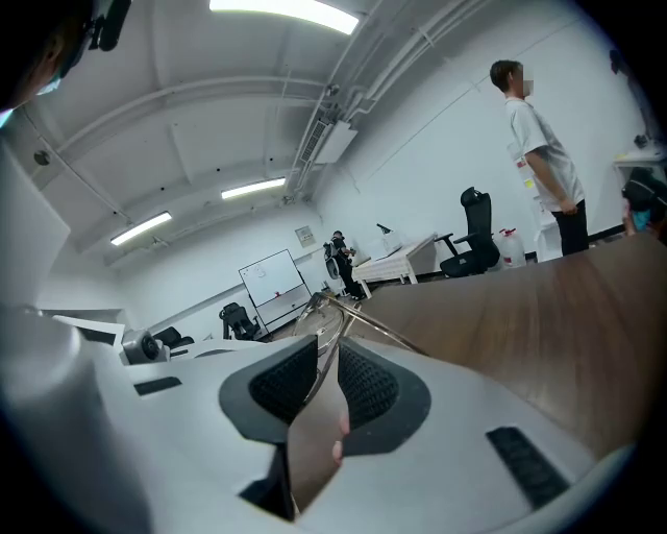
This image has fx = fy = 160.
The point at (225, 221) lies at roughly 3.47 m from the camera.
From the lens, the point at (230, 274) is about 3.35 m away.
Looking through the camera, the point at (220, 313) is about 2.41 m away.
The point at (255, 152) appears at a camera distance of 2.45 m.
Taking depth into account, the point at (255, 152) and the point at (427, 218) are 3.20 m apart.
